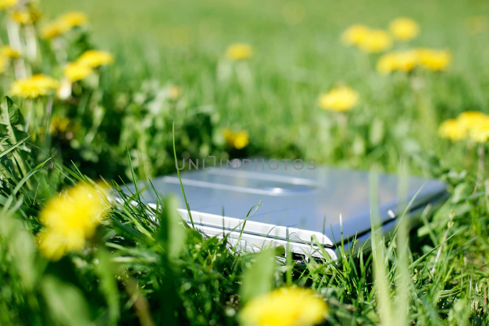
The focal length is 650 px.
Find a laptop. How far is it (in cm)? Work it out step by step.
Pixel: (292, 205)
Edges: (143, 197), (441, 202)
Apparent size = √((441 - 143)² + (202 - 197)²) = 298 px
True size ≈ 25.4 cm
Distance = focal length · true size / apparent size = 650 · 25.4 / 298 = 55.4 cm
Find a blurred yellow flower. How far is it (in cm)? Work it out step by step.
Pixel: (70, 220)
Edges: (42, 253), (99, 186)
Apparent size = √((99 - 42)² + (253 - 186)²) = 88 px
True size ≈ 5.1 cm
Distance = focal length · true size / apparent size = 650 · 5.1 / 88 = 37.7 cm
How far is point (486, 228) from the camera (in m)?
0.57
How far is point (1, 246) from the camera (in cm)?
39.6
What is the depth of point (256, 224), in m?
0.47
